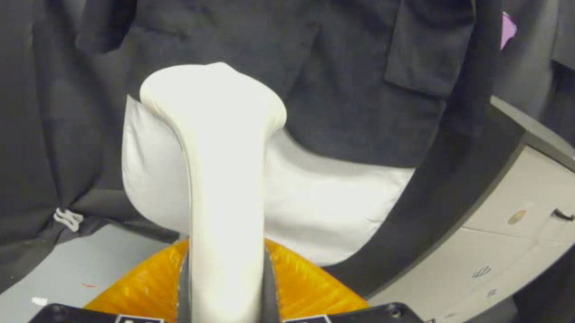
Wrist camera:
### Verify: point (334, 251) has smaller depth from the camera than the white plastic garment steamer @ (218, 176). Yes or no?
No.

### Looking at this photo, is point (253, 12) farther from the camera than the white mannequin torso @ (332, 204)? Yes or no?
No.

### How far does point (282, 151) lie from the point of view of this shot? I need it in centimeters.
28.5 cm.

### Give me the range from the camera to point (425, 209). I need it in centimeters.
39.9 cm.

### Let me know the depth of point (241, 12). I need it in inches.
8.7 in.

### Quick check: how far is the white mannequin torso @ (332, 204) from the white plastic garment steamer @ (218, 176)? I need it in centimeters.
21.2 cm.

